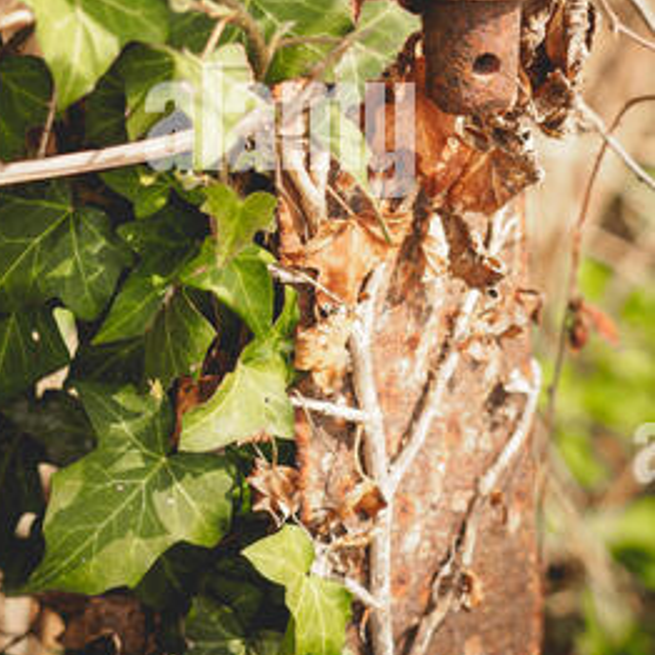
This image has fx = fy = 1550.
true distance the rusted metal post at (421, 313) to the green ivy leaf at (128, 498): 11cm.
depth to the green ivy leaf at (128, 498): 47cm.
depth to the rusted metal post: 50cm.
the thin branch at (381, 478) depth from viewpoint: 49cm.
camera depth of the surface at (271, 171): 46cm.
distance camera to the surface at (453, 458): 52cm.
sensor-to-surface at (351, 458) distance: 49cm.
depth reading for the surface at (436, 368): 50cm.
